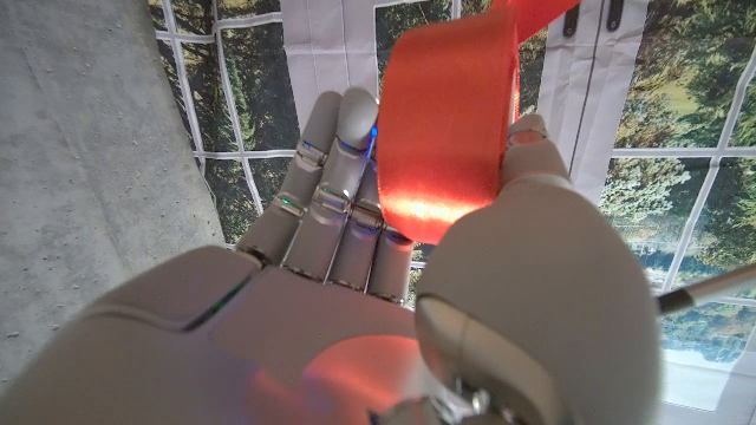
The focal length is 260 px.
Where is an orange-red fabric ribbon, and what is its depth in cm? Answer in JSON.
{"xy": [448, 129], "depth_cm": 8.6}
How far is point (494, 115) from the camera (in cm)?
8.0
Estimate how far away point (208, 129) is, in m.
0.54
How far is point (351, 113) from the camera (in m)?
0.10
